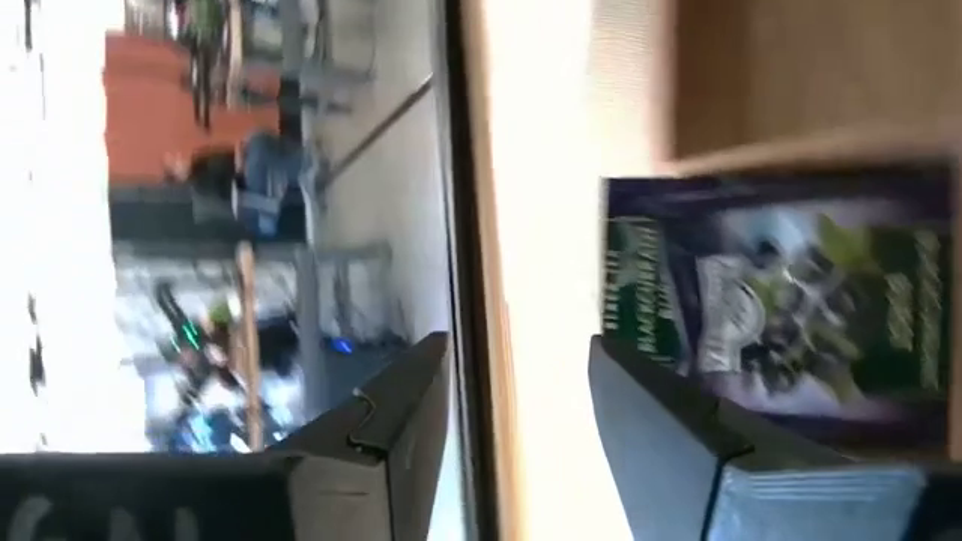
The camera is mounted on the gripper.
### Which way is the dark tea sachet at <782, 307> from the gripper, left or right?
Right, as far as I can tell.

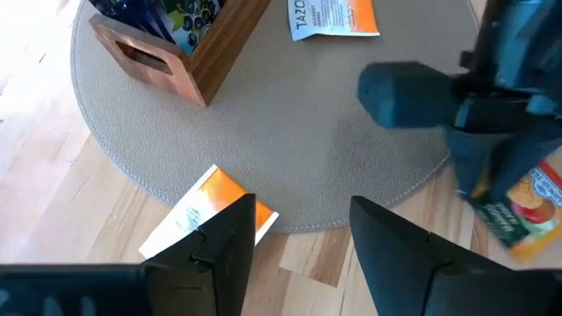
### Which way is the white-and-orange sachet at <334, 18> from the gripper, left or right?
Right, as far as I can tell.

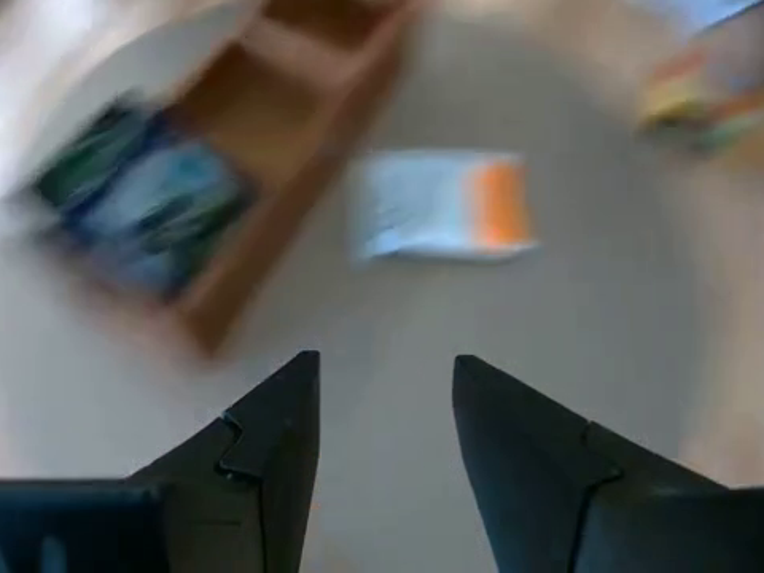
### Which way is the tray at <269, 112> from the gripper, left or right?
Left, as far as I can tell.

